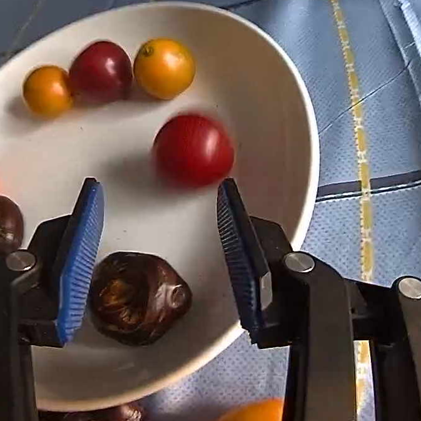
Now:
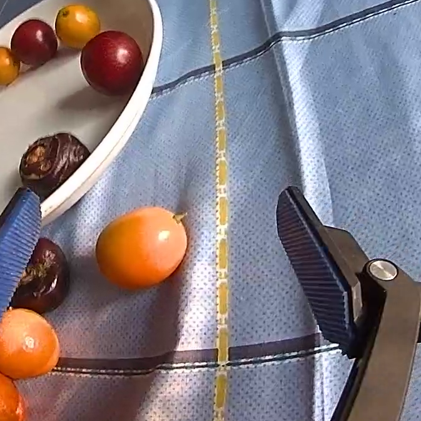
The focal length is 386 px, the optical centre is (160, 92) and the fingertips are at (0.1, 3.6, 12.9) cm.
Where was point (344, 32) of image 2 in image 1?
out of view
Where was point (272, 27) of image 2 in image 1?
out of view
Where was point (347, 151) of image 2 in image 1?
out of view
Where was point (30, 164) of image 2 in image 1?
[107, 308]
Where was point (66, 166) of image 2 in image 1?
[162, 317]
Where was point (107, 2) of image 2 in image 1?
[208, 40]
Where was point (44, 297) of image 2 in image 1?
out of view
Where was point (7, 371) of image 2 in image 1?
out of view
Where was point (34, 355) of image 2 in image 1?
out of view
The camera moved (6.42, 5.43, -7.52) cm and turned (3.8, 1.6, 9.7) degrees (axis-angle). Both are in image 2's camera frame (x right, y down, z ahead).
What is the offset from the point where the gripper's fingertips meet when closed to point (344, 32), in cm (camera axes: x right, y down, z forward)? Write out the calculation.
Same point in image 1: out of view, so can't triangulate
Depth by eye: about 20.2 cm
Right of the camera: about 10.6 cm
Down from the camera: about -3.5 cm
From the fingertips = (right, down, depth) - fingertips = (10.6, -3.5, 20.2) - (0.1, 3.6, 12.9) = (10.5, -7.1, 7.3) cm
Would closing now pinch that exact spot? no
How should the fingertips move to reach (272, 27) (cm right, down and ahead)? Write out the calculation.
Same point in image 1: out of view, so can't triangulate
Depth by eye: about 23.0 cm
Right of the camera: about 6.9 cm
Down from the camera: about -4.0 cm
From the fingertips = (right, down, depth) - fingertips = (6.9, -4.0, 23.0) - (0.1, 3.6, 12.9) = (6.8, -7.6, 10.1) cm
Would closing now pinch that exact spot? no
